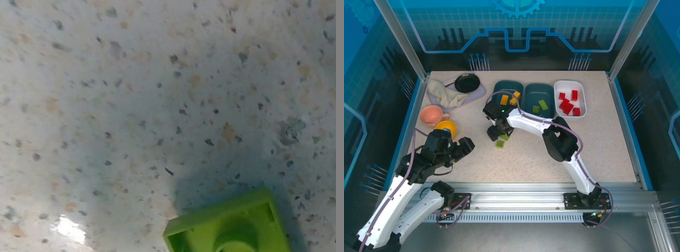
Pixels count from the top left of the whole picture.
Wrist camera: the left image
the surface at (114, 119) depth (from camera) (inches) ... 4
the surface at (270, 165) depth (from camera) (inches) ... 4
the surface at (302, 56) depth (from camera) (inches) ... 4
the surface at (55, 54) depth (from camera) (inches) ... 4
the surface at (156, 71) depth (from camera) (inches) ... 4
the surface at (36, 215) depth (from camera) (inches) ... 5
